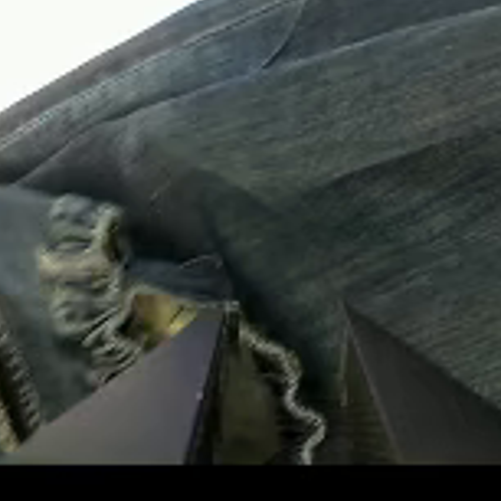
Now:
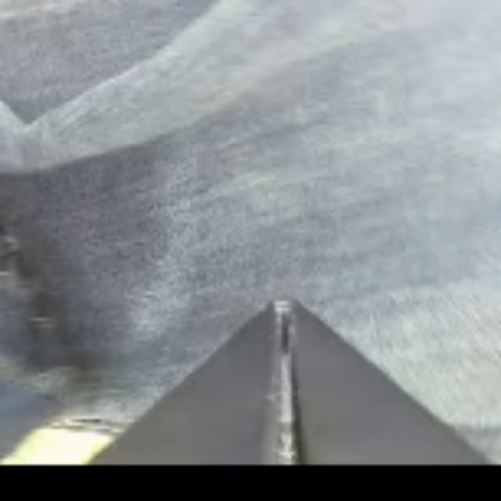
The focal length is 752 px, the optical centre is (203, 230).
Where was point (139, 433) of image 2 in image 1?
on the gripper
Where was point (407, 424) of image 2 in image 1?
on the gripper
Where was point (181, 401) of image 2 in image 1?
on the gripper
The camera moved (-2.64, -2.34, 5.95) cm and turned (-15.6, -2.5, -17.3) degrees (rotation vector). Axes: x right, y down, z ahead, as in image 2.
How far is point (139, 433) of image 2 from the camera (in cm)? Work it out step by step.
Match in image 1: it moves with the camera, so can't triangulate
Depth: about 10.8 cm
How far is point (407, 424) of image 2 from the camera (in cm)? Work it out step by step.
Match in image 1: it moves with the camera, so can't triangulate
Depth: about 10.9 cm
